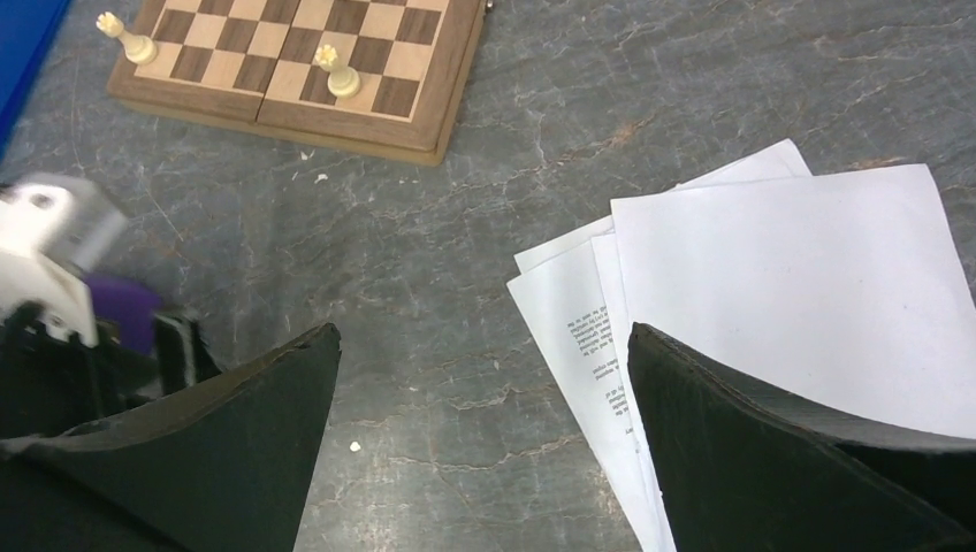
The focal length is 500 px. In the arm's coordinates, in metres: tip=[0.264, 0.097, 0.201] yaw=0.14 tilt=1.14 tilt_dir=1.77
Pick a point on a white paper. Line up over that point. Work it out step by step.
White paper: pixel (794, 273)
Going straight down, the gripper lands at: (524, 374)
Offset right in the picture ≈ 0.180 m
Offset up in the picture ≈ 0.064 m
Picture right, in the arm's axes = (cos(yaw), sin(yaw)) = (cos(0.14), sin(0.14)) = (0.990, 0.140)
Picture up, in the arm's axes = (-sin(yaw), cos(yaw)) = (-0.140, 0.990)
Move = offset right × picture right + offset up × picture up = 0.180 × (0.990, 0.140) + 0.064 × (-0.140, 0.990) = (0.169, 0.089) m
Goal = tip + move = (0.264, 0.097) + (0.169, 0.089) = (0.433, 0.186) m
Distance to move = √(0.169² + 0.089²) = 0.191 m
Lined up before the move (within 0.02 m)? 0.191 ≥ 0.02, so no
